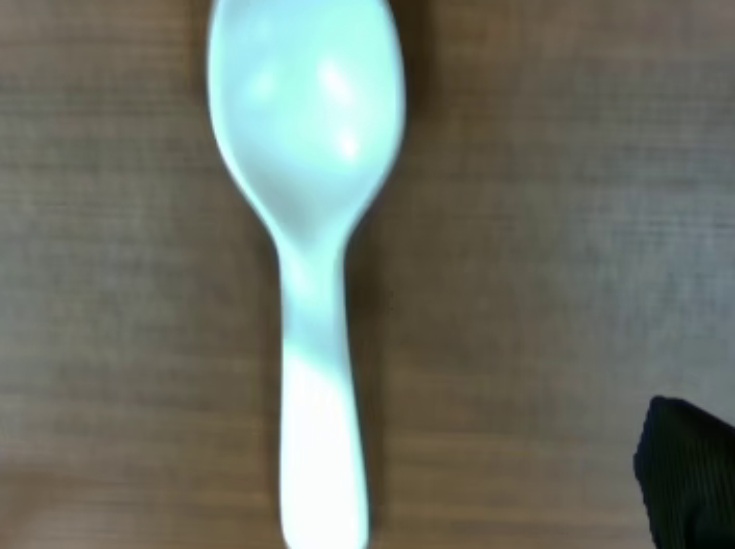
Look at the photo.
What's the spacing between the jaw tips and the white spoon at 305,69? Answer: approximately 5.4 cm
